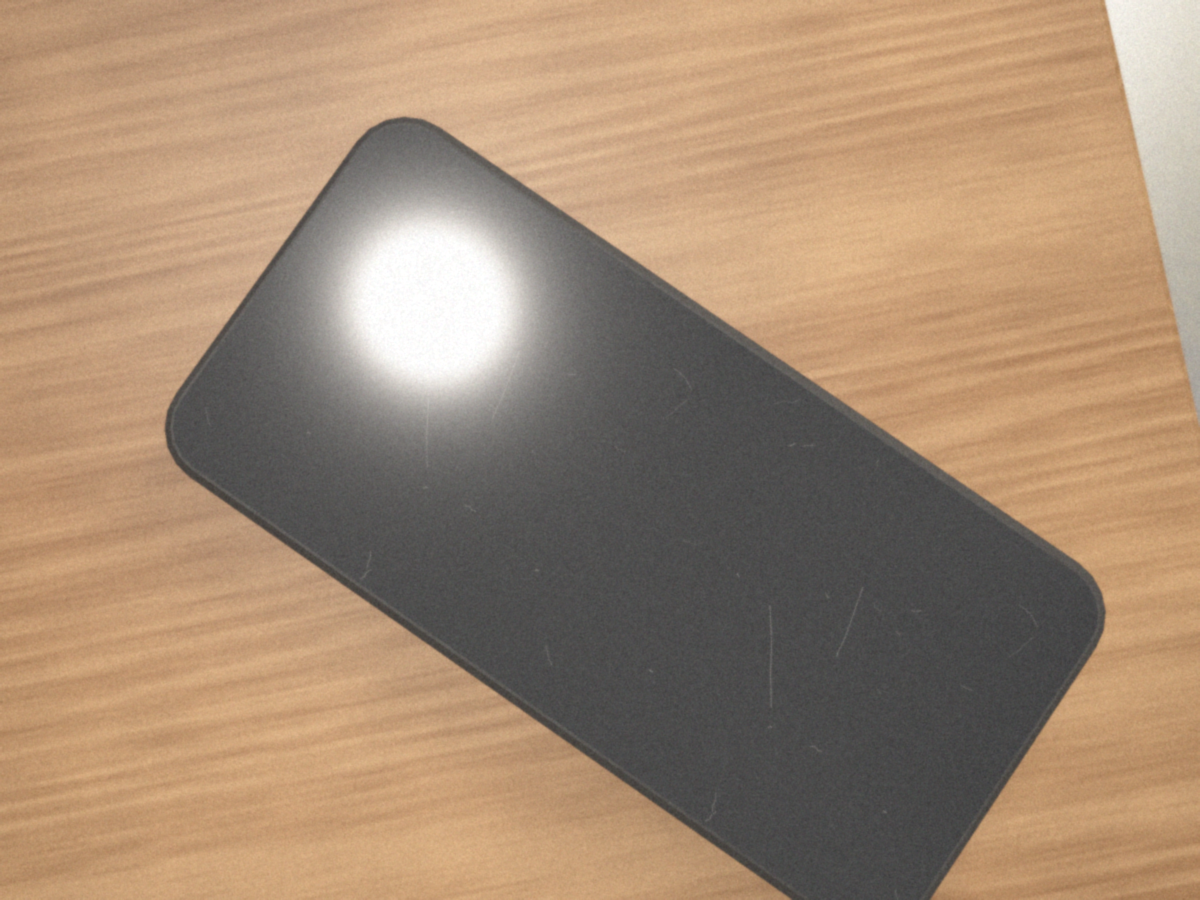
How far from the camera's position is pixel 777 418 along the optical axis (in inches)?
8.01

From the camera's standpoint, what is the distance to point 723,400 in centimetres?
20.4

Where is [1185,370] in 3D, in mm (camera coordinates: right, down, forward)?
(102, -14, 214)

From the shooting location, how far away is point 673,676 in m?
0.201

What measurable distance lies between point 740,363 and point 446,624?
0.065 metres

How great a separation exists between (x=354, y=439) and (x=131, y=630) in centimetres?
5.1

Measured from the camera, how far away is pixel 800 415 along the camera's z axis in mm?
204

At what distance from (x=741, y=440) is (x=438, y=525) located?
5.2 cm

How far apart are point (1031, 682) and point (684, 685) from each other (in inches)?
2.24

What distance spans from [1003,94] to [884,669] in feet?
0.337

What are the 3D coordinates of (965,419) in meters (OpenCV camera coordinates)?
(0.063, -0.005, 0.212)

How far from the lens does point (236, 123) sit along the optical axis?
0.706ft

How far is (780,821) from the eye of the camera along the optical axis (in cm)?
19.9

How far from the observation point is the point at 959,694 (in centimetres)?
20.1

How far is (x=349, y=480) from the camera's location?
0.665ft

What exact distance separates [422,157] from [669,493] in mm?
70

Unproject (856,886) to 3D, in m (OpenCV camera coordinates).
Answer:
(0.042, 0.071, 0.199)

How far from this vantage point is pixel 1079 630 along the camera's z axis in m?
0.201
